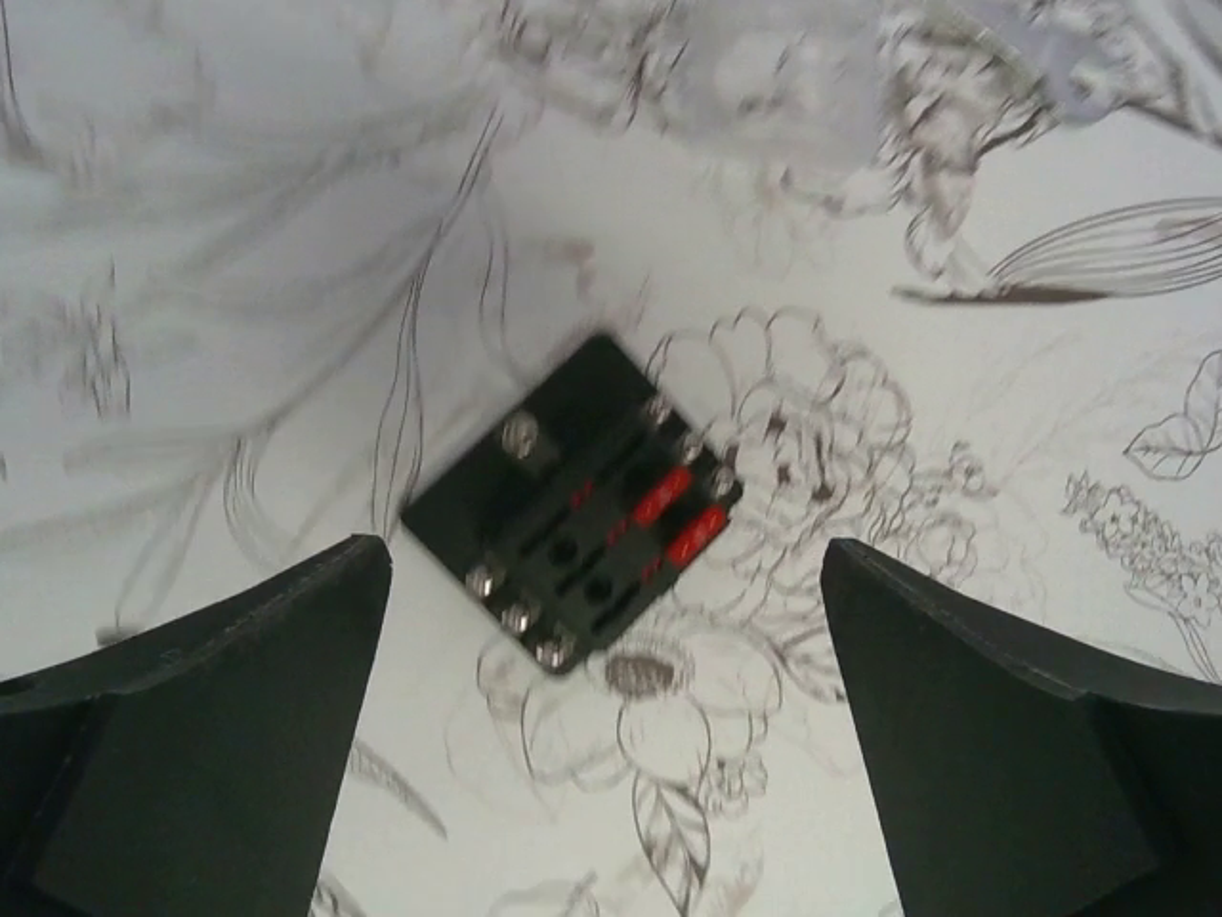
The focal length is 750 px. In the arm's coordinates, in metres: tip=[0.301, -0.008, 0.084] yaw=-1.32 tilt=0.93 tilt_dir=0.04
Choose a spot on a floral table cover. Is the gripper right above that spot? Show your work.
Floral table cover: at (905, 237)
Going straight down, the gripper lands at: (527, 528)
Offset right in the picture ≈ 0.136 m
Offset up in the picture ≈ 0.099 m
Picture right, in the arm's axes = (cos(yaw), sin(yaw)) = (cos(-1.32), sin(-1.32)) = (0.248, -0.969)
Picture up, in the arm's axes = (-sin(yaw), cos(yaw)) = (0.969, 0.248)
Move = offset right × picture right + offset up × picture up = 0.136 × (0.248, -0.969) + 0.099 × (0.969, 0.248) = (0.130, -0.107) m
Goal = tip + move = (0.301, -0.008) + (0.130, -0.107) = (0.431, -0.115) m
Length of the move = √(0.130² + (-0.107)²) = 0.168 m
Lined up (within 0.02 m)? 0.168 ≥ 0.02, so no
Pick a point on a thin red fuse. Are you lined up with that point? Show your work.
Thin red fuse: at (711, 524)
Going straight down, the gripper lands at: (527, 528)
Offset right in the picture ≈ 0.055 m
Offset up in the picture ≈ 0.000 m
Picture right, in the arm's axes = (cos(yaw), sin(yaw)) = (cos(-1.32), sin(-1.32)) = (0.248, -0.969)
Picture up, in the arm's axes = (-sin(yaw), cos(yaw)) = (0.969, 0.248)
Move = offset right × picture right + offset up × picture up = 0.055 × (0.248, -0.969) + 0.000 × (0.969, 0.248) = (0.014, -0.053) m
Goal = tip + move = (0.301, -0.008) + (0.014, -0.053) = (0.315, -0.061) m
Length of the move = √(0.014² + (-0.053)²) = 0.055 m
Lined up (within 0.02 m)? 0.055 ≥ 0.02, so no
